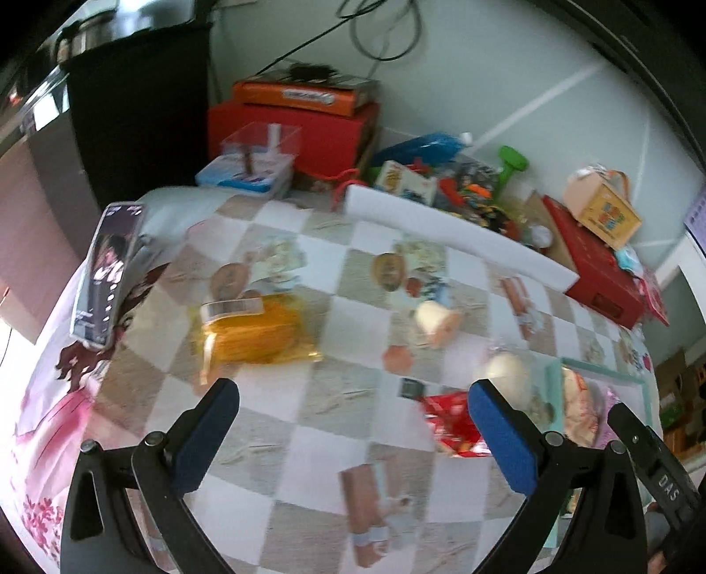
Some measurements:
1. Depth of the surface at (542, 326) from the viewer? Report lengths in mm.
305
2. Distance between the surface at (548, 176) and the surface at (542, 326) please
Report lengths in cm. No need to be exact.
44
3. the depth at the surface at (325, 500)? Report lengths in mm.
170
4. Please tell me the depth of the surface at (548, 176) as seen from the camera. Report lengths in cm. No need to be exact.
48
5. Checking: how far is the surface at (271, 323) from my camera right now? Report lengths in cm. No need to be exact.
20
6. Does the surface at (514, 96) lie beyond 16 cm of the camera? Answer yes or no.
yes
